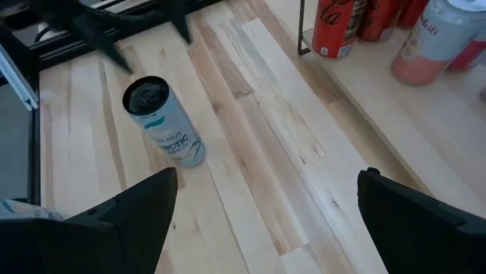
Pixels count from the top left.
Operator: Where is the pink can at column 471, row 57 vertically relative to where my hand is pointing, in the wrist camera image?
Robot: up by 44 mm
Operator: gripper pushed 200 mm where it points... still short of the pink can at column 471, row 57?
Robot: yes
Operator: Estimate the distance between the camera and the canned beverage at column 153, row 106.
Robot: 280 mm
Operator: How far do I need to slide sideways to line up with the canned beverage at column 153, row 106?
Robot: left by 119 mm
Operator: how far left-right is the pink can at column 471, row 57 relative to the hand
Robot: right by 302 mm
